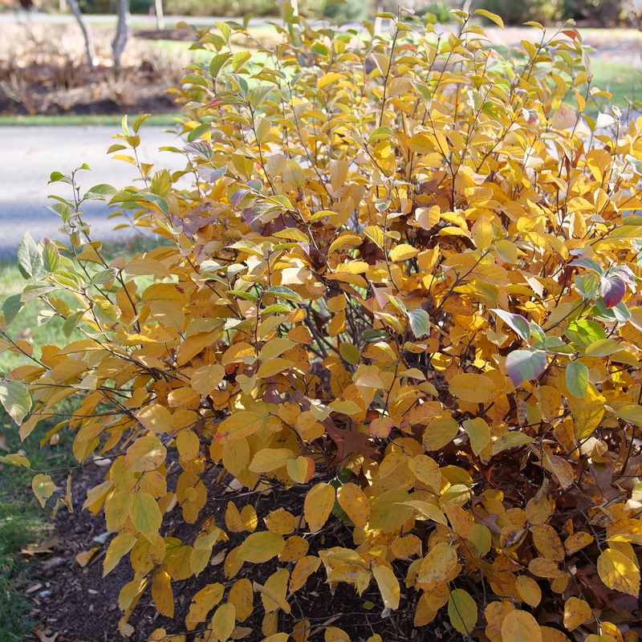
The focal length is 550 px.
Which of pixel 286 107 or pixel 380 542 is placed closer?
pixel 380 542

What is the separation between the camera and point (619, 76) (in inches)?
428

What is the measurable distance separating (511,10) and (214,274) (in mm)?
25187

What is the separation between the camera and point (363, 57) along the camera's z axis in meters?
2.23

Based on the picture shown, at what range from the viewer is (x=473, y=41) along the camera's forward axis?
6.89ft

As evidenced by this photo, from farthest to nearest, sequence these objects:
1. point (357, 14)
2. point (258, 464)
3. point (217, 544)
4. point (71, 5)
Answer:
point (357, 14), point (71, 5), point (217, 544), point (258, 464)

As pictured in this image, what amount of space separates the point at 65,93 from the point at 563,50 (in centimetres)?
1098

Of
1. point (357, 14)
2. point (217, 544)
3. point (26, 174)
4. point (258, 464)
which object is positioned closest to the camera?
point (258, 464)

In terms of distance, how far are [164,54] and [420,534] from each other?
42.9 feet

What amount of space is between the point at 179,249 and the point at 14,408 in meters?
0.53

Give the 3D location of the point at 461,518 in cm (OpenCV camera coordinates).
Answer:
(29, 41, 114)

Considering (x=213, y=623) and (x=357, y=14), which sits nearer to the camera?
(x=213, y=623)

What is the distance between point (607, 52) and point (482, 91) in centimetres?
1679

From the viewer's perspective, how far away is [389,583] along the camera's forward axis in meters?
1.00

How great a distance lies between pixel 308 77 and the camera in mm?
2553

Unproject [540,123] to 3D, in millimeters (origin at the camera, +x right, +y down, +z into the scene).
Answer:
(892, -801, 2246)

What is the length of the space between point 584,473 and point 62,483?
215 centimetres

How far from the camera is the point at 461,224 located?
131 cm

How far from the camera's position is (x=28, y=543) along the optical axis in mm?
2131

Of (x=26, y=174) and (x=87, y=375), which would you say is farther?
(x=26, y=174)

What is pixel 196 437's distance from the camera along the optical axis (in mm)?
1295

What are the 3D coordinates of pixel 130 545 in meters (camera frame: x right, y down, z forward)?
(-0.44, 0.52, 1.28)

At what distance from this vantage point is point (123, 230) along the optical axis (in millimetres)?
5555
